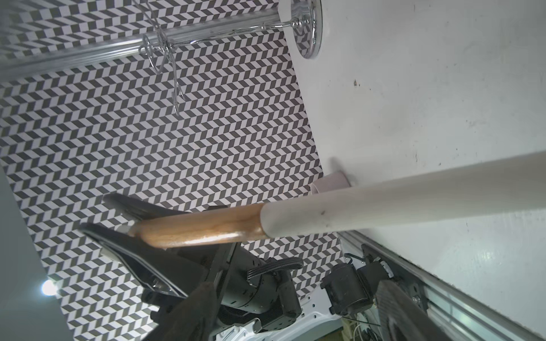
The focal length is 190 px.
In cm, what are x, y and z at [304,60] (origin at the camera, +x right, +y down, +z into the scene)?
(6.5, -29.7, 52.6)

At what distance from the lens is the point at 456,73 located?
18.9 cm

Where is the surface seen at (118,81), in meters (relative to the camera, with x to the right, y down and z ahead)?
(-0.481, -0.260, 0.563)

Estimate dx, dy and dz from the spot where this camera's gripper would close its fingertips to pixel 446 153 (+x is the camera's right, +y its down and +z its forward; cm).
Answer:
(18.7, -7.6, 12.7)

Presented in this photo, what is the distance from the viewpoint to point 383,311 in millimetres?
83

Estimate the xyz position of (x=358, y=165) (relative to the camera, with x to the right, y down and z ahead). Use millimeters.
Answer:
(163, -22, 406)

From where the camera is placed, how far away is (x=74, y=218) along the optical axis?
1.855 feet

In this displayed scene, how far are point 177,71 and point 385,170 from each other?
63.5 cm

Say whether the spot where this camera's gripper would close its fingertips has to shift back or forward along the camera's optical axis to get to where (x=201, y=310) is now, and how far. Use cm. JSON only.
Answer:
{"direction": "back", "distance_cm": 2.3}

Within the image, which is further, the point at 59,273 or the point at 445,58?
the point at 59,273

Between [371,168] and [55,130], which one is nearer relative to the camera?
[371,168]

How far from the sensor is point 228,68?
62.3 cm

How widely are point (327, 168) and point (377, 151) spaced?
252mm

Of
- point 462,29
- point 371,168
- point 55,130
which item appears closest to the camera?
point 462,29

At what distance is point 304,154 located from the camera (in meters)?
0.692

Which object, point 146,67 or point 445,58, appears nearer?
point 445,58

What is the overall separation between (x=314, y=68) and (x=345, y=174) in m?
0.257

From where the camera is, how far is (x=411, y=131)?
25.9 cm

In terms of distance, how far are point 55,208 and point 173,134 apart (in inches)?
14.96

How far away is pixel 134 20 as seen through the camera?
52.5 centimetres

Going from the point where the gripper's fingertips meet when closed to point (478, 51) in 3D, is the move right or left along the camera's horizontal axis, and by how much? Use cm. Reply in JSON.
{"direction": "right", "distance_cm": 16.9}

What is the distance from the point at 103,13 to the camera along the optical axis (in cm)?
49.5

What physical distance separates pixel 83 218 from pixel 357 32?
82.7cm

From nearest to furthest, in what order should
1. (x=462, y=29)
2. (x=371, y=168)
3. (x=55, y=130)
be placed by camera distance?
(x=462, y=29) → (x=371, y=168) → (x=55, y=130)

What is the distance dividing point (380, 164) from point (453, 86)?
0.517 ft

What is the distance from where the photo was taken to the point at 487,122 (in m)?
0.177

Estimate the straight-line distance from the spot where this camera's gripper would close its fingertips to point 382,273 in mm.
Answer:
361
